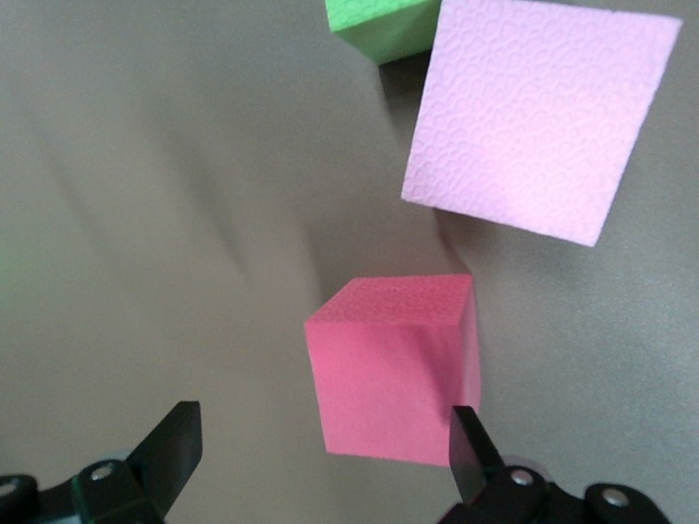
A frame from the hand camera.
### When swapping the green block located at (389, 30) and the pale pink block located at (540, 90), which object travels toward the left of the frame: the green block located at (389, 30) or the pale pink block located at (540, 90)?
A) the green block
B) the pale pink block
B

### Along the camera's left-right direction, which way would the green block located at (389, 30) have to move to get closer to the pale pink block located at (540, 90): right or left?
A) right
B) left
A

